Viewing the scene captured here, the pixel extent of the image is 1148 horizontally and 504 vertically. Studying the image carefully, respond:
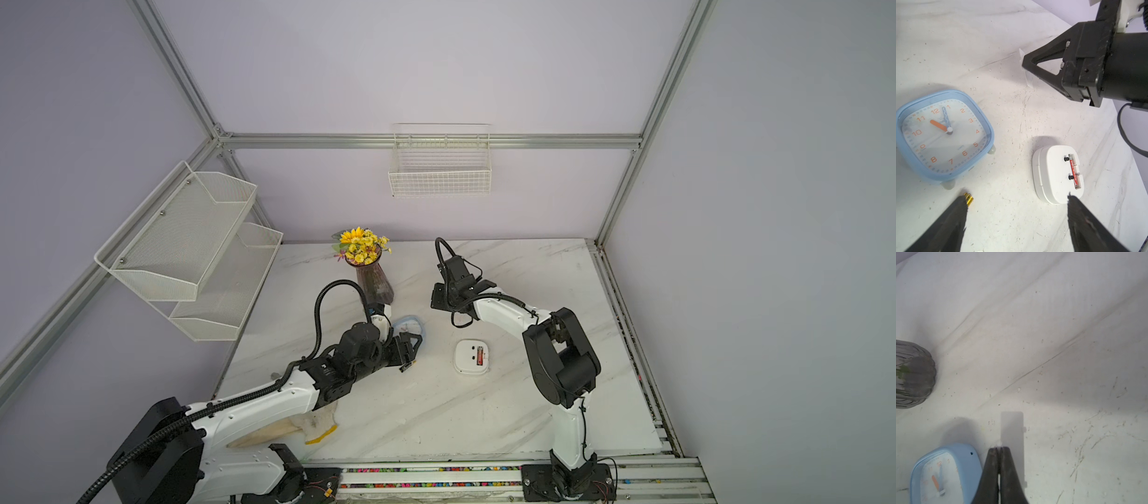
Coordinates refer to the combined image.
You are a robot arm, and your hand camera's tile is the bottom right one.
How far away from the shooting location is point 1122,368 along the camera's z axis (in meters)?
0.161

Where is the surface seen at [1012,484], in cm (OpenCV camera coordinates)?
(-0.5, 4.5, 6.5)

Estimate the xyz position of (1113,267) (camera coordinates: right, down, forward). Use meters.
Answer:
(0.098, -0.114, 0.173)

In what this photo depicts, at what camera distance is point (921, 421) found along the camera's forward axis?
0.718 feet

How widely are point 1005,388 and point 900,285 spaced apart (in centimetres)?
34.4

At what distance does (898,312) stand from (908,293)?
4.6 cm

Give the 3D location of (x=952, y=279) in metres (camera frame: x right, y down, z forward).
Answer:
(-0.126, -0.167, 0.234)

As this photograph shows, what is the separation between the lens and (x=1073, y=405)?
16.8cm

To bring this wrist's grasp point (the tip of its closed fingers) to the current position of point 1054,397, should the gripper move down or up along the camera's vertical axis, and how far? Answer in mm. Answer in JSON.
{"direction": "up", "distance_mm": 28}

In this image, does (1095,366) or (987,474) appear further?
(1095,366)

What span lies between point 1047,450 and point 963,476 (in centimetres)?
9.7

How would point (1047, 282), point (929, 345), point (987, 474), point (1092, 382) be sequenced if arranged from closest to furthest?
point (987, 474)
point (1092, 382)
point (1047, 282)
point (929, 345)

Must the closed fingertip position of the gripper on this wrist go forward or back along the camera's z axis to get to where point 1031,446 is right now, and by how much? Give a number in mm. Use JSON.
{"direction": "forward", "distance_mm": 78}

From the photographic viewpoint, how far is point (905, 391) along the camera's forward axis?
17.6 cm

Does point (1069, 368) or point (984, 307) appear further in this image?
point (984, 307)

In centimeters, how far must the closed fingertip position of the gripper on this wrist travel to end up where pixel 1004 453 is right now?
1.3

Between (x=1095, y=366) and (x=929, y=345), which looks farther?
(x=929, y=345)

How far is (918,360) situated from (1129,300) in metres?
0.270

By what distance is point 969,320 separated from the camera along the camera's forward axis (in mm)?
215

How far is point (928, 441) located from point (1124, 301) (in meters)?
0.316

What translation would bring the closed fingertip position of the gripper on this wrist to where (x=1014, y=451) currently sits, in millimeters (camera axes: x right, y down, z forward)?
(5, 36, 83)

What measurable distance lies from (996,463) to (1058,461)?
0.365 feet

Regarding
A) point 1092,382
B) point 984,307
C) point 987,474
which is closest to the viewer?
point 987,474

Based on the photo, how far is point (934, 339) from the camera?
0.230 metres

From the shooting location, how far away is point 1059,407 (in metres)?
0.171

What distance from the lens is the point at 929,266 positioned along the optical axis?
0.255m

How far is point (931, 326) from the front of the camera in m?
0.235
